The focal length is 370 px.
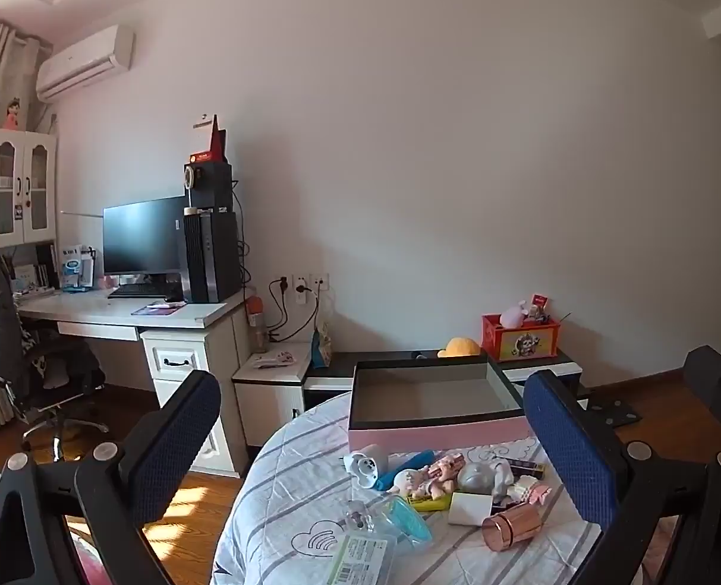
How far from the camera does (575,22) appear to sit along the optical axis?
1327 millimetres

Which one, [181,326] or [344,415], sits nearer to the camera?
[344,415]

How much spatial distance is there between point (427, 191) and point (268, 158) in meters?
0.743

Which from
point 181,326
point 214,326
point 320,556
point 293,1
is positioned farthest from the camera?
point 293,1

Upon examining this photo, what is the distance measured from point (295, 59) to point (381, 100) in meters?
0.475

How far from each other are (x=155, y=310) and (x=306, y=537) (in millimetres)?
1212

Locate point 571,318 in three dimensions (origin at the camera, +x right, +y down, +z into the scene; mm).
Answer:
(1068, 148, 1639)

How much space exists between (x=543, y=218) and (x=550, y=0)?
1266 mm

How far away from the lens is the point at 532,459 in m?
0.447

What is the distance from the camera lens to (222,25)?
56.92 inches

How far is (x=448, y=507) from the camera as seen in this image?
38.0cm

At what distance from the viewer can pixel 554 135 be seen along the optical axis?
4.848 feet

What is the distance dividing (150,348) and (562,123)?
2080 mm

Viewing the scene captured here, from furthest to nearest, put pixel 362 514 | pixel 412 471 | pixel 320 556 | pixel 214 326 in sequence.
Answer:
1. pixel 214 326
2. pixel 412 471
3. pixel 362 514
4. pixel 320 556

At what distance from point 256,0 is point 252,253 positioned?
136.5 cm

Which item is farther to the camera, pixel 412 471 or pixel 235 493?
pixel 235 493

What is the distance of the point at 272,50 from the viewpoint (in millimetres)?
1470

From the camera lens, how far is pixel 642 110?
139.7cm

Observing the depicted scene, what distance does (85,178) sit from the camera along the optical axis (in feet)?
5.384

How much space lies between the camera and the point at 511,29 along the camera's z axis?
1.378 metres

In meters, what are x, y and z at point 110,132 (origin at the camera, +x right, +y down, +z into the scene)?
(-1.443, -0.883, 1.583)

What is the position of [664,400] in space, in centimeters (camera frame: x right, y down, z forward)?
(173.0, 66.4, 149.6)

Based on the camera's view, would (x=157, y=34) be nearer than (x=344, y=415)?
No
